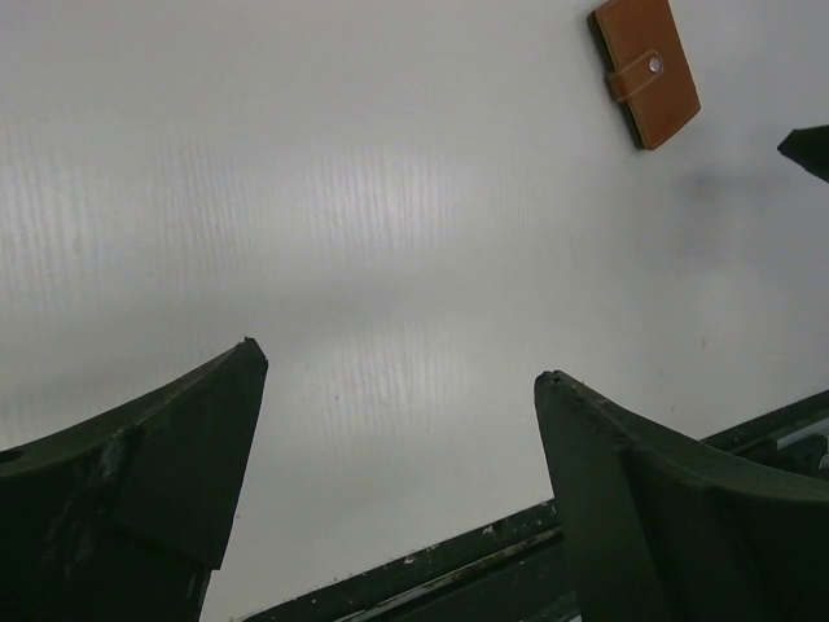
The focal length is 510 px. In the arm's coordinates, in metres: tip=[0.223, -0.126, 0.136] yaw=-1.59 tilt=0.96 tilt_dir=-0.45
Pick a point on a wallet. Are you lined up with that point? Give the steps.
Wallet: pixel (635, 31)
Going straight down, the gripper lands at: (281, 347)
Error right in the image: about 0.238 m
Error up in the image: about 0.208 m
Image right, in the arm's axes = (cos(yaw), sin(yaw)) = (cos(-1.59), sin(-1.59)) = (-0.019, -1.000)
Image up, in the arm's axes = (-sin(yaw), cos(yaw)) = (1.000, -0.019)
Move = error right * image right + error up * image up = 0.238 * (-0.019, -1.000) + 0.208 * (1.000, -0.019) = (0.203, -0.242) m
Goal = tip + move = (0.223, -0.126) + (0.203, -0.242) = (0.426, -0.368) m
Distance to move = sqrt(0.203^2 + (-0.242)^2) = 0.316 m
Lined up (within 0.02 m)? 0.316 >= 0.02, so no
